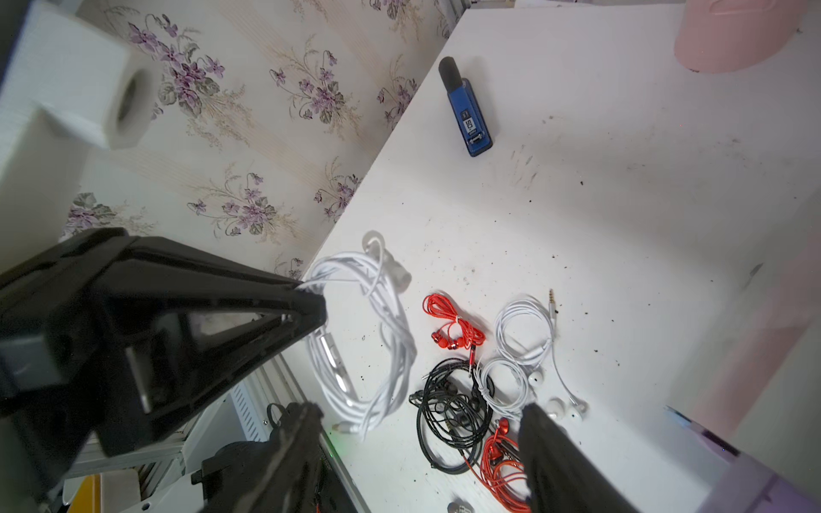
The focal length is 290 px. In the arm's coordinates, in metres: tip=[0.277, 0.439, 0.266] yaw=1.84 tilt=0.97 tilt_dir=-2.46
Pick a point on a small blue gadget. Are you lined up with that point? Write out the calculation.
Small blue gadget: at (460, 91)
Spot straight below the gripper: (540, 397)
Error right in the picture ~ -0.043 m
Error up in the picture ~ 0.384 m
Picture right, in the arm's axes = (cos(yaw), sin(yaw)) = (cos(1.84), sin(1.84)) = (-0.266, 0.964)
Picture up, in the arm's axes = (-sin(yaw), cos(yaw)) = (-0.964, -0.266)
Move = error right * picture right + error up * picture up = -0.043 * (-0.266, 0.964) + 0.384 * (-0.964, -0.266) = (-0.359, -0.144) m
Goal = tip + move = (0.277, 0.439) + (-0.359, -0.144) = (-0.082, 0.295) m
Length of the move = sqrt((-0.359)**2 + (-0.144)**2) = 0.387 m
Lined up (within 0.02 m)? 0.387 >= 0.02, so no
